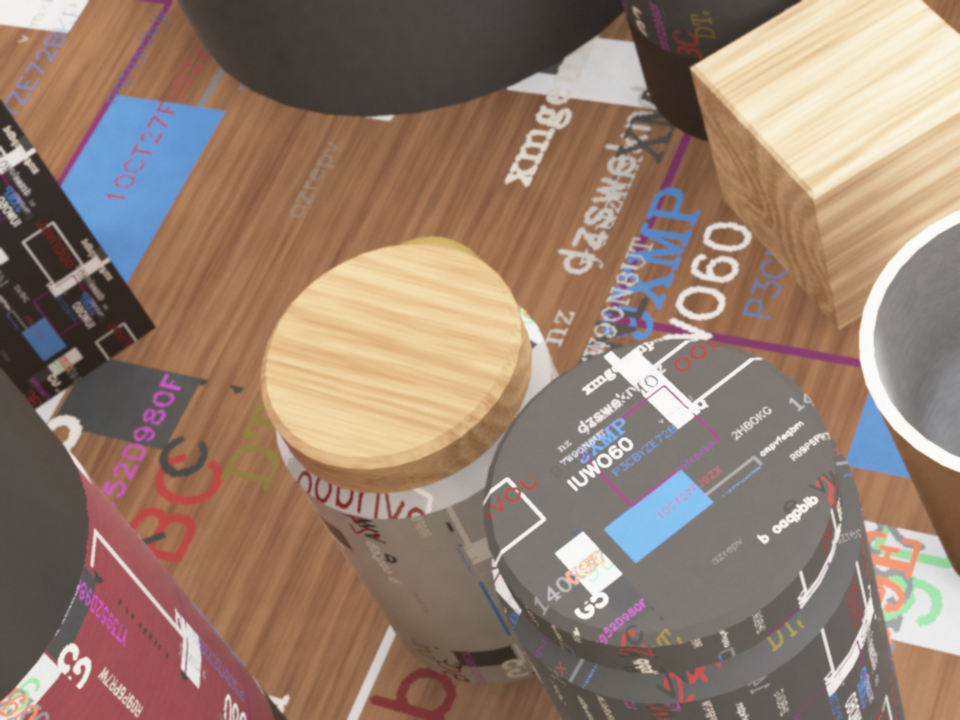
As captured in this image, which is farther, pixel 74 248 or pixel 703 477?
pixel 74 248

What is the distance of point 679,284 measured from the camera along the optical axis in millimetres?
588

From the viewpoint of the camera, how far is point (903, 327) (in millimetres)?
472

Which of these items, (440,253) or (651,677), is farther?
(440,253)

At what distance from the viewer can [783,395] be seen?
0.374 meters

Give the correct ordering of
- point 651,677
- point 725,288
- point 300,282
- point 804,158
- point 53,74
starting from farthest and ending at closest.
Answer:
1. point 53,74
2. point 300,282
3. point 725,288
4. point 804,158
5. point 651,677

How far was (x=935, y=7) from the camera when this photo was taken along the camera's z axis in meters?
0.624

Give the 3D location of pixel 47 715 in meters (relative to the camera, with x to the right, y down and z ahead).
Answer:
(-0.087, 0.072, 0.390)

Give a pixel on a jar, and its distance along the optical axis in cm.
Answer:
(409, 437), 43.7 cm

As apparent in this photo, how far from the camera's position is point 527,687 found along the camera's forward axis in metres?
0.524

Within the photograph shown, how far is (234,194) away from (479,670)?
0.712ft

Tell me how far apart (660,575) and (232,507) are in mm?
250

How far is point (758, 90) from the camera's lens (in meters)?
0.539

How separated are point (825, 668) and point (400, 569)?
129 mm

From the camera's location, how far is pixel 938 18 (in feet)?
1.763

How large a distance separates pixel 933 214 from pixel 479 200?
15.3 cm

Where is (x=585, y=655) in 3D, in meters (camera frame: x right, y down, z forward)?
(0.020, 0.056, 0.365)

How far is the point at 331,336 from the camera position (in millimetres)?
460
